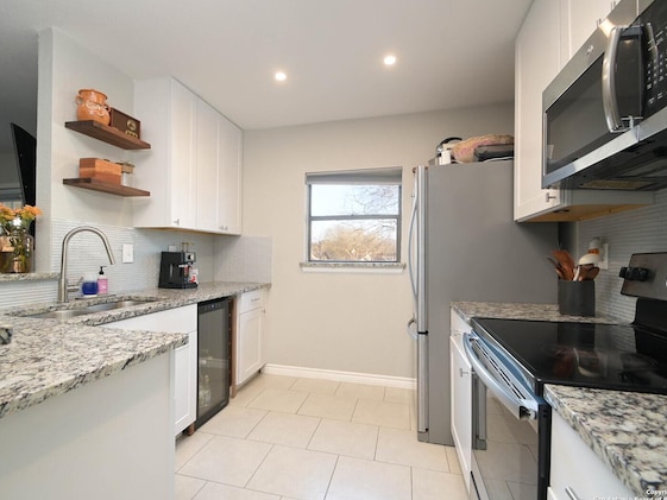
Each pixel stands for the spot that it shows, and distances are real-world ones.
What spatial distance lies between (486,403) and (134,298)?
206cm

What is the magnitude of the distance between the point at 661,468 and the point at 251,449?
6.40 feet

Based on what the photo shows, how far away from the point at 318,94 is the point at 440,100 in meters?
1.01

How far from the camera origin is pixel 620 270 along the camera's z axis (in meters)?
1.48

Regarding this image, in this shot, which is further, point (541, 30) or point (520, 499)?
point (541, 30)

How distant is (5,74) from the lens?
2.28 meters

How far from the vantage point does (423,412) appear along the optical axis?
2.08 m

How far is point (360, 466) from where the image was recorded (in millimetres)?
1834

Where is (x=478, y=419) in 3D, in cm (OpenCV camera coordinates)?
(58, 69, 136)

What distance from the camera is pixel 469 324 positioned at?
5.16ft

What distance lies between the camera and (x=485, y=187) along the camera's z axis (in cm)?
203

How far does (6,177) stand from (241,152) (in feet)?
10.7

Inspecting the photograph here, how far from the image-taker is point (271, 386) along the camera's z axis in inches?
114

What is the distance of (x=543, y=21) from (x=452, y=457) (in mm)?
2314

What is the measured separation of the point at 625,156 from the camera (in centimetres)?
97

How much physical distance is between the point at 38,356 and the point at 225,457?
1.43 metres

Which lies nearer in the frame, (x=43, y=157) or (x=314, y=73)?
(x=43, y=157)

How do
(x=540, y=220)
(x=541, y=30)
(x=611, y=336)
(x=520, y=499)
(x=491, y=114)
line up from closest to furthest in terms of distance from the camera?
(x=520, y=499) → (x=611, y=336) → (x=541, y=30) → (x=540, y=220) → (x=491, y=114)

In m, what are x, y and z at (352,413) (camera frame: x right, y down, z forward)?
(0.13, 1.22, 2.44)

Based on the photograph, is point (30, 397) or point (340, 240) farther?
point (340, 240)

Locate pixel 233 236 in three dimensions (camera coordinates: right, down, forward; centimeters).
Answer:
(-105, -13, 335)

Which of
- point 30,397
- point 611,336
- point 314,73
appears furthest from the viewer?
point 314,73

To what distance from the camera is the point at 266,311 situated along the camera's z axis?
127 inches
